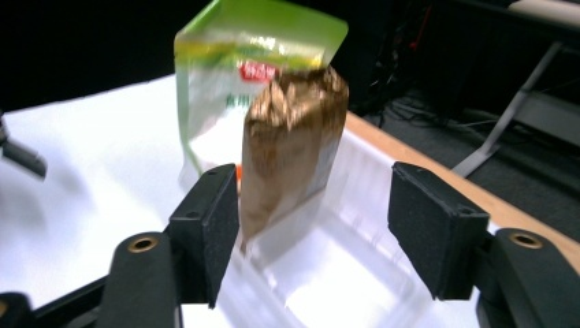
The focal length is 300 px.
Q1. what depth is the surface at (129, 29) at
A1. approx. 106.0 cm

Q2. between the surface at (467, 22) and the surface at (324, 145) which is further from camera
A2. the surface at (467, 22)

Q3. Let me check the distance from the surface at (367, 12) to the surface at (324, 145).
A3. approx. 147.2 cm

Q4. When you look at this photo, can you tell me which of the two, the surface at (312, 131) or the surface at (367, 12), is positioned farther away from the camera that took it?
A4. the surface at (367, 12)

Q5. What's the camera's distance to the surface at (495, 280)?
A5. approx. 6.3 cm

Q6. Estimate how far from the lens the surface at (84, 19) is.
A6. approx. 95.3 cm

